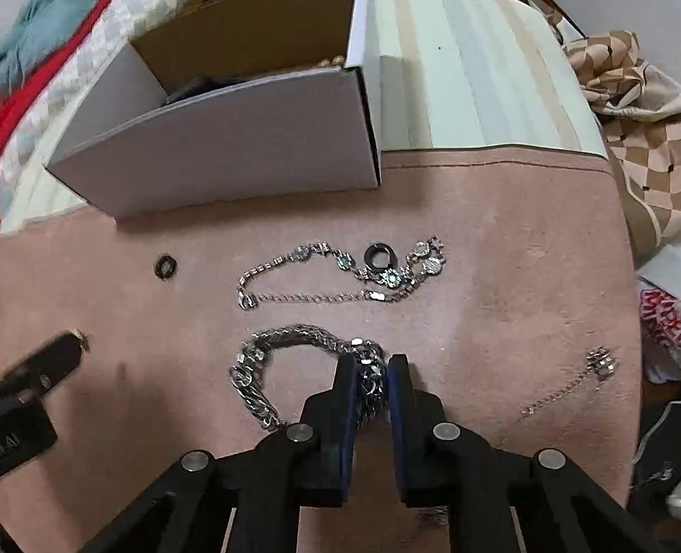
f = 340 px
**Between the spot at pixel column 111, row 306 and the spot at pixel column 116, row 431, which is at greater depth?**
the spot at pixel column 111, row 306

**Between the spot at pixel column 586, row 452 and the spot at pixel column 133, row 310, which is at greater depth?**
the spot at pixel column 133, row 310

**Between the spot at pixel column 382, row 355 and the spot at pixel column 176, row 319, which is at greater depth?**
the spot at pixel column 176, row 319

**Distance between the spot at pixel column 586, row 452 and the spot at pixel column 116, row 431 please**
22.8 cm

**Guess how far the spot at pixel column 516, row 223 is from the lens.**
13.8 cm

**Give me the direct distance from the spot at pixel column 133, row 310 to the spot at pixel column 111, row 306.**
2.2 cm

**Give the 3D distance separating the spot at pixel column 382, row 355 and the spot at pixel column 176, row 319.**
10.3 cm

